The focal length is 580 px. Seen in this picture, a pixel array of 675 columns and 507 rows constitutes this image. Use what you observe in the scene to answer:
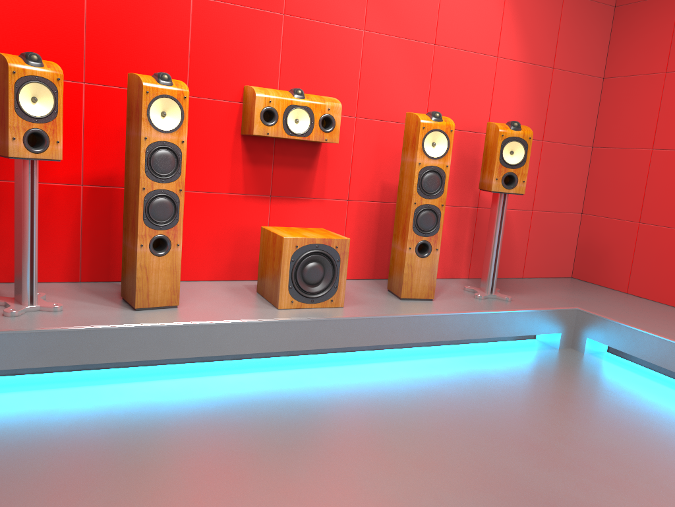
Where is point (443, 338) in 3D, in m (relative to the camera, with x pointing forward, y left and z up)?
(3.11, -0.56, -0.45)

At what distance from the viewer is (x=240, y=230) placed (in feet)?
11.0

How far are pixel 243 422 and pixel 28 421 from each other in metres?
0.75

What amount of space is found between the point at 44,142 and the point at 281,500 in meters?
1.68

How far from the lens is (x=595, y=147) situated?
14.3ft

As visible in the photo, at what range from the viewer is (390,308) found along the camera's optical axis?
3081mm

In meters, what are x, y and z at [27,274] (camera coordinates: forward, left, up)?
(2.45, 1.30, -0.09)

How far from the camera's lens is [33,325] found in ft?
7.54

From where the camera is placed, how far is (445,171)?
3.21 m

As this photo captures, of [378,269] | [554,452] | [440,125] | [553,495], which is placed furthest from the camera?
[378,269]

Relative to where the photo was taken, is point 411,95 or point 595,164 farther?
point 595,164

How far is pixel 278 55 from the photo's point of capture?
128 inches

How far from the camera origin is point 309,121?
10.3ft

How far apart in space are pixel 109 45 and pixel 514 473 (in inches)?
103

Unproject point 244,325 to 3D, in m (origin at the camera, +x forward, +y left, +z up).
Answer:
(2.61, 0.41, -0.32)

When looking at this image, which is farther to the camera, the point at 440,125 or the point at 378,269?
the point at 378,269

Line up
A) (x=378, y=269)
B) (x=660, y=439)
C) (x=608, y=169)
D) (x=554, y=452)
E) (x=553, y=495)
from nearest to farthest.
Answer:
1. (x=553, y=495)
2. (x=554, y=452)
3. (x=660, y=439)
4. (x=378, y=269)
5. (x=608, y=169)

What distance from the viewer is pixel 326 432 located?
217cm

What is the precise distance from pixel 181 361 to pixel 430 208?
153 cm

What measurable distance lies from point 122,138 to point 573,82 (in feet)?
10.2

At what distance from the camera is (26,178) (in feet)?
7.82

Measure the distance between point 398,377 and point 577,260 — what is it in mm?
2367

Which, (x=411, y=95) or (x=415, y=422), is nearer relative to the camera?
(x=415, y=422)
